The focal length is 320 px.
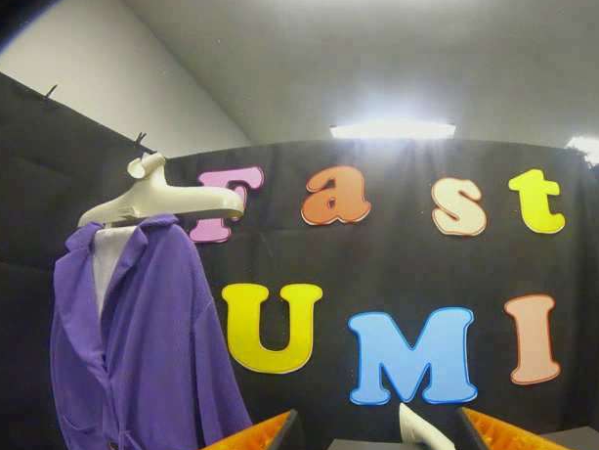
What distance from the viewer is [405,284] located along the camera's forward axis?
2.785 feet

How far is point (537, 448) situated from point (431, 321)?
2.566 feet

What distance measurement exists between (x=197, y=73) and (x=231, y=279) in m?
2.274

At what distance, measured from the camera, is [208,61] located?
221.3 centimetres

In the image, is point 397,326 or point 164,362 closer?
point 164,362

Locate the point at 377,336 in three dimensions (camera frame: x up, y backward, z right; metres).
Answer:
(-0.345, -0.802, 0.206)

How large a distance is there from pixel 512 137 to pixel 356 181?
2453mm

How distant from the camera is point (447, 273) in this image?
81.7 cm

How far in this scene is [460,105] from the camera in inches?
92.10

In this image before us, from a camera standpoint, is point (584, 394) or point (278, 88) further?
point (278, 88)

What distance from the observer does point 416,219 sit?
93.1 centimetres

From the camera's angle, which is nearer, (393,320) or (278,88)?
(393,320)

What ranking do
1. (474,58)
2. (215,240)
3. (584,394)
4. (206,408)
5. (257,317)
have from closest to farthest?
1. (206,408)
2. (584,394)
3. (257,317)
4. (215,240)
5. (474,58)

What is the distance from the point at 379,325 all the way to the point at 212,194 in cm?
61.3

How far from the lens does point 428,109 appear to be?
250.9 centimetres

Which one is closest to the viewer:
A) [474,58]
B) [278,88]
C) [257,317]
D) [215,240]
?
[257,317]

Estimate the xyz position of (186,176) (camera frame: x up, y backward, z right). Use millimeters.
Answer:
(236, -1247, -467)

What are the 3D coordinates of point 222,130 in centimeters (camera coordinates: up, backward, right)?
(101.5, -284.2, -75.3)

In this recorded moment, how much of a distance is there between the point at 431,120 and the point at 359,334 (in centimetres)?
255.1

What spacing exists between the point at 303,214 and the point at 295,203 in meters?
0.058

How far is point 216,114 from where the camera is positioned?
8.993 feet

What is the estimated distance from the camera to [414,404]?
674mm

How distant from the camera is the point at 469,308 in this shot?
0.744 m
